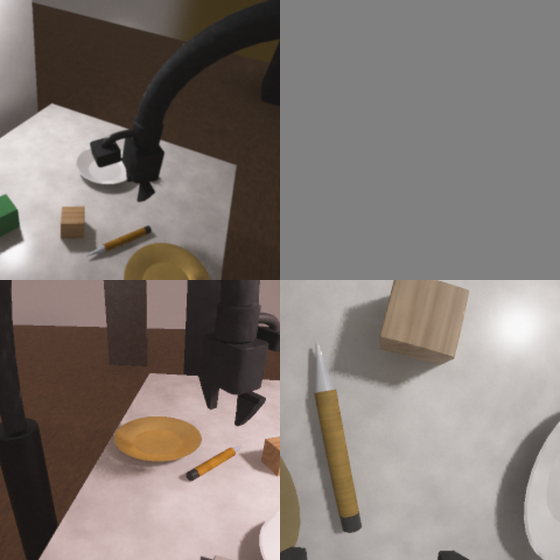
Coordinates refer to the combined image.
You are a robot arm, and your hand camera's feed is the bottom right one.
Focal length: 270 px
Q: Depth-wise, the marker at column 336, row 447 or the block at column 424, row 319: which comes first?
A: the block
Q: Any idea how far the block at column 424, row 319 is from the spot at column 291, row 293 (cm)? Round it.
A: 11 cm
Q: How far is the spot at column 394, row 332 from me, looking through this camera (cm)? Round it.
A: 15 cm
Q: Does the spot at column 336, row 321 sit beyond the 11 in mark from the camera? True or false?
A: false
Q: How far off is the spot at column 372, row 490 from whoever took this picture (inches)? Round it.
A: 8 in
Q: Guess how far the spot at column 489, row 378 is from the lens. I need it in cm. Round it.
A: 21 cm
